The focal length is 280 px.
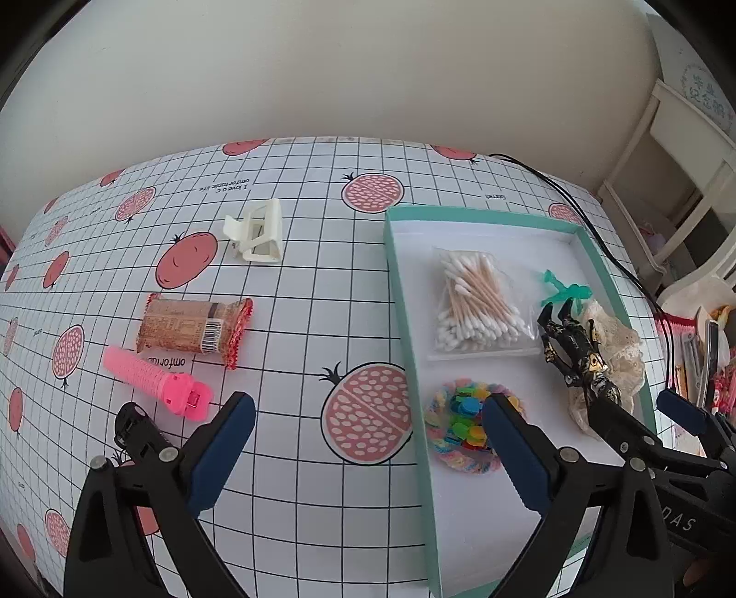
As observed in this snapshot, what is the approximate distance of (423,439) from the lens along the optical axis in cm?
14.5

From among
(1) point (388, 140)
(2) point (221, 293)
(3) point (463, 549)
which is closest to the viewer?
(3) point (463, 549)

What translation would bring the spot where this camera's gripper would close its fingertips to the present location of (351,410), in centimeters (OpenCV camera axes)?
(-1.0, 2.7, 4.9)

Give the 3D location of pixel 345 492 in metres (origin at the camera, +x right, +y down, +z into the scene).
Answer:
(-0.014, 0.112, 0.154)

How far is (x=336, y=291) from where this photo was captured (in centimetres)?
21.9

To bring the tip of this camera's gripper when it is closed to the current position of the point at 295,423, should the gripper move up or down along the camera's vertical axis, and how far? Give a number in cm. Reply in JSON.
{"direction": "down", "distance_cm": 3.6}

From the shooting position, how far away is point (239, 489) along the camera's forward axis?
14.8cm

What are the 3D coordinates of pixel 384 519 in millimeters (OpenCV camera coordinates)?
(11, 129, 146)

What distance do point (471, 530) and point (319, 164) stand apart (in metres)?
0.382

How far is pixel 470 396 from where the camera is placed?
0.161 metres

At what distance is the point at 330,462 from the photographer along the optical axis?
0.162m

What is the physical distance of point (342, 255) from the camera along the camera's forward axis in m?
0.235

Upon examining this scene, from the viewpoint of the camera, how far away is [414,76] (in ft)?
0.971

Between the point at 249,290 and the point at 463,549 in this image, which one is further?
the point at 249,290

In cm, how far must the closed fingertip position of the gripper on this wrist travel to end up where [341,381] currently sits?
6.0

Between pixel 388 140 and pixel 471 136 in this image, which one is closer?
pixel 388 140

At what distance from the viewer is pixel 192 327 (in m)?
0.170

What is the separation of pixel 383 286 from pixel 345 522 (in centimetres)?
17.6

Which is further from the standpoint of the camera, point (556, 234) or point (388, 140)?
point (388, 140)

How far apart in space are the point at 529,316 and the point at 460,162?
0.246m

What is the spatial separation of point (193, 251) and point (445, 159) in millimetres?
320

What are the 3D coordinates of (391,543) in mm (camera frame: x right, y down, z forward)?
(16, 146, 138)

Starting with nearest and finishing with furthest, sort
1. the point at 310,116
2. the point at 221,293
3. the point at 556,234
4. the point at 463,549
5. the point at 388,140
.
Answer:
the point at 463,549, the point at 221,293, the point at 556,234, the point at 388,140, the point at 310,116

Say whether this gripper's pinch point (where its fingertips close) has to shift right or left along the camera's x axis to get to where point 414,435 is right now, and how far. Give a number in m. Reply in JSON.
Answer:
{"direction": "right", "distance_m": 0.031}

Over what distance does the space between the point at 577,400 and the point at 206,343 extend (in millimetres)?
277

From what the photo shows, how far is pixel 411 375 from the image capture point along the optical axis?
0.172m

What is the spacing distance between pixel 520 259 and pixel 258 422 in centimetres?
26.5
